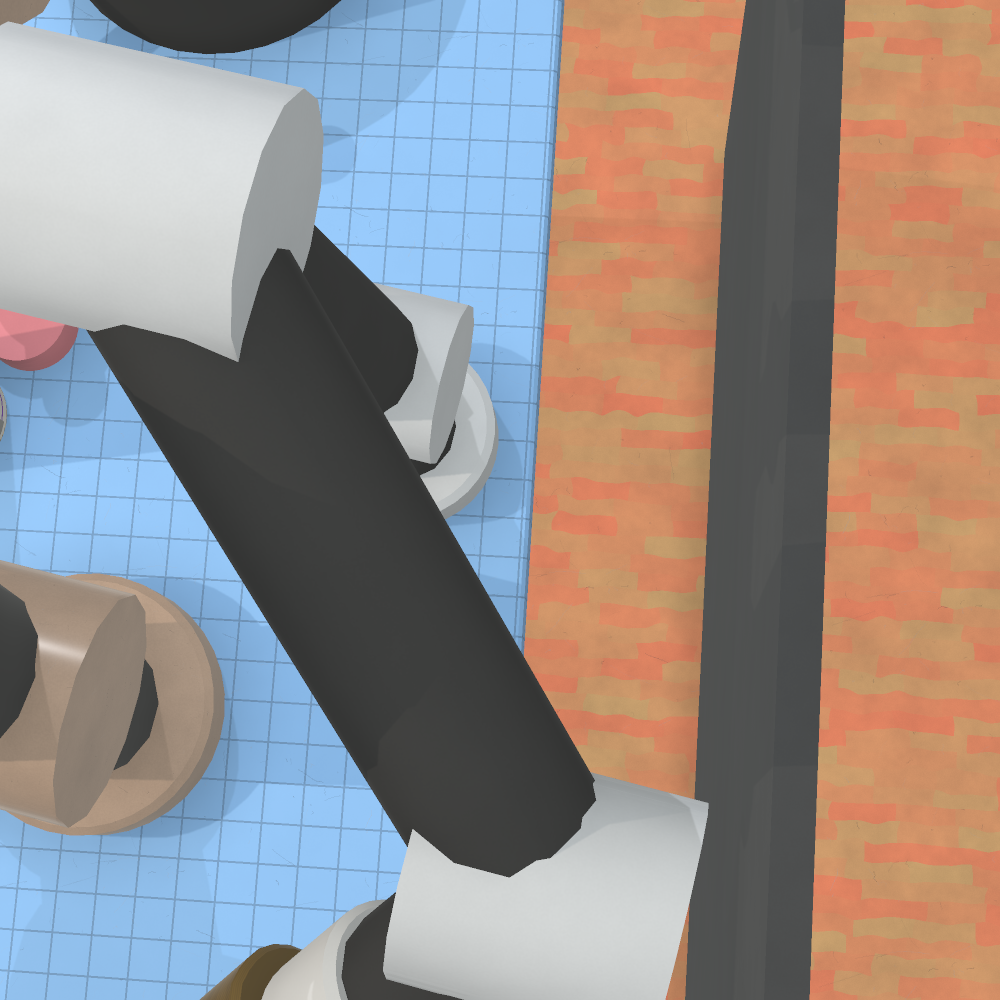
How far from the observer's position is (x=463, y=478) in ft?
3.206

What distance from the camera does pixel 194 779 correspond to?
0.978 m

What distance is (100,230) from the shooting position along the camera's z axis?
0.460 metres

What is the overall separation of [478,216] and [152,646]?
29.2 centimetres

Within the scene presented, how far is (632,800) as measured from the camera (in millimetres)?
549

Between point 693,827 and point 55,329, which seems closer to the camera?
point 693,827

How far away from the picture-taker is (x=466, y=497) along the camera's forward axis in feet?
3.246

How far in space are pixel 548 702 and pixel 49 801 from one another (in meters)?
0.312

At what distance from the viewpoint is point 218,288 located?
1.510 ft

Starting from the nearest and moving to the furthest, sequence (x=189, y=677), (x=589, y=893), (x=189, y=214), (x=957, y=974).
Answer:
(x=189, y=214) < (x=589, y=893) < (x=189, y=677) < (x=957, y=974)

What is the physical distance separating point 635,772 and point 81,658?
3.912ft

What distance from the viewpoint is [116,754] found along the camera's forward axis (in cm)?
85.1

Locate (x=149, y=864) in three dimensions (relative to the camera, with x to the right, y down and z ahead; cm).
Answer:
(-18.3, 19.0, 98.9)

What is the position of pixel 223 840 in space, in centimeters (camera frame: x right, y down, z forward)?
(-14.4, 17.8, 98.8)

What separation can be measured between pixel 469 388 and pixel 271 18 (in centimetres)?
23.7

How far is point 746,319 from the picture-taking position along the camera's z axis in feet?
4.366

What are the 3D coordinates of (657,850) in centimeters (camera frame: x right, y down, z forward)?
(4.4, 9.9, 53.4)

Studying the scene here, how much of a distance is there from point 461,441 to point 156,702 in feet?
0.672

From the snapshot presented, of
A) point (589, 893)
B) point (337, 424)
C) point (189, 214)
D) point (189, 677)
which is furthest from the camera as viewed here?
point (189, 677)

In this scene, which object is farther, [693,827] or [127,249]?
[693,827]

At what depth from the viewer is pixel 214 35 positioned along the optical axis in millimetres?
1039

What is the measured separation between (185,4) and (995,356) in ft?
3.854
